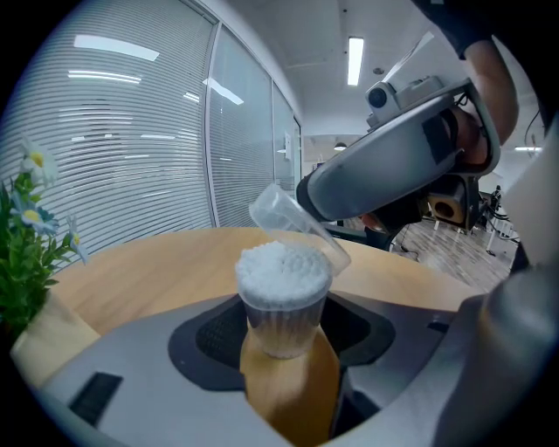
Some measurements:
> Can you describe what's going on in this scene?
A gripper is holding a clear container packed with white-tipped items over a wooden table, while another handheld gripper device holds a clear plastic piece next to it. There are flowers with green leaves on the left, and glass partitions with blinds behind the table. A person's arm is visible at the upper right, in what looks like a bright office or lab.
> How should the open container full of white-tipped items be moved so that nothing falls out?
Keep it upright and grip its sides gently
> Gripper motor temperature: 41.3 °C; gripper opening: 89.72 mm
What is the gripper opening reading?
89.72 mm
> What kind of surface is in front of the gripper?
A light wooden tabletop
> For this image, determine the depth of the spot at (362, 278).
Maybe 15.6 centimetres.
> What distance is the spot at (321, 282) from the camera at?
Approximately 6.4 centimetres.
> What's the distance to the open cotton swab container at (281, 292) from the camera position?
5.9 centimetres.
